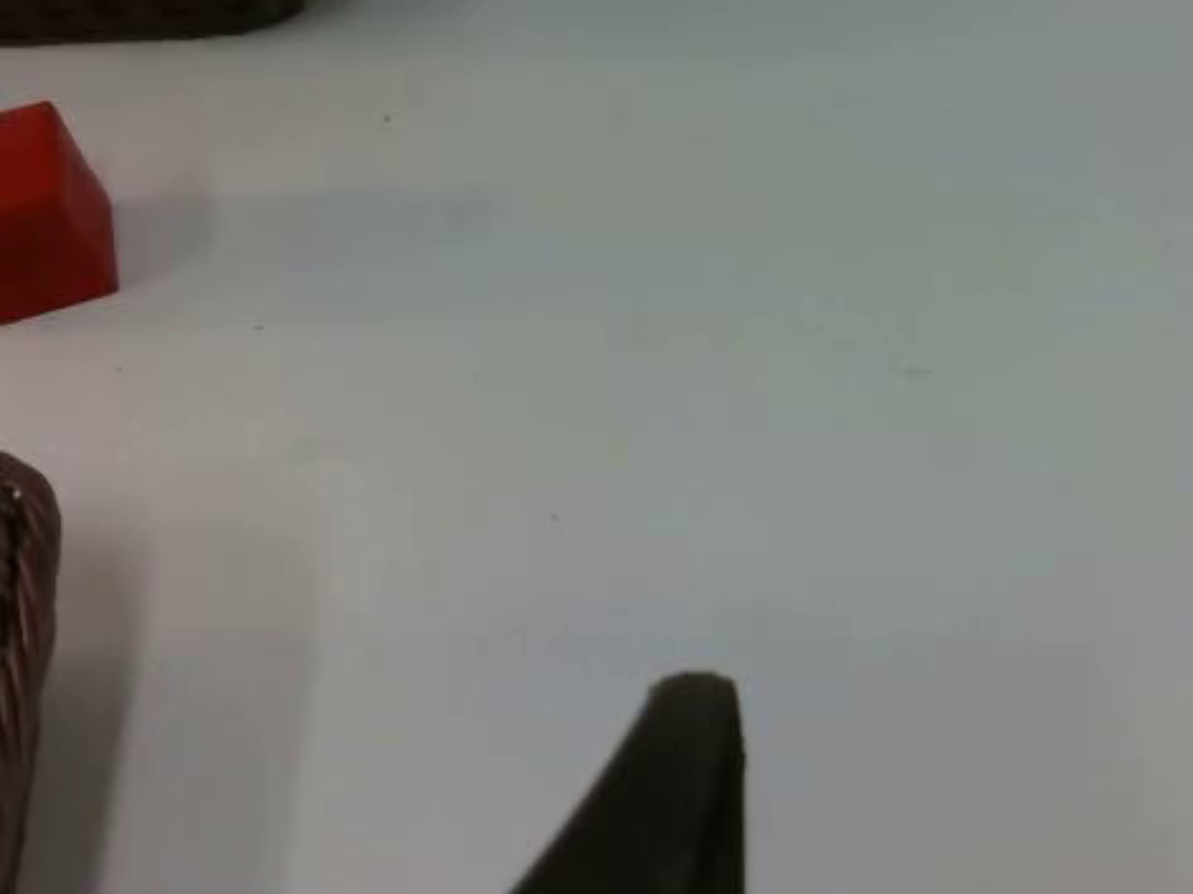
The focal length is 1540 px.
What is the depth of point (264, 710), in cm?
43.0
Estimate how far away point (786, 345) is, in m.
0.506
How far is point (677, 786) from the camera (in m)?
0.095
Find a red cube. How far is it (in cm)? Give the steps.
Pixel: (49, 219)
Edges: (59, 112), (59, 307)
Size in pixels = 307 - 112 = 195 px
Real size ~ 6.6 cm
Depth = focal length * real size / size in pixels = 1540 * 6.6 / 195 = 52.1 cm
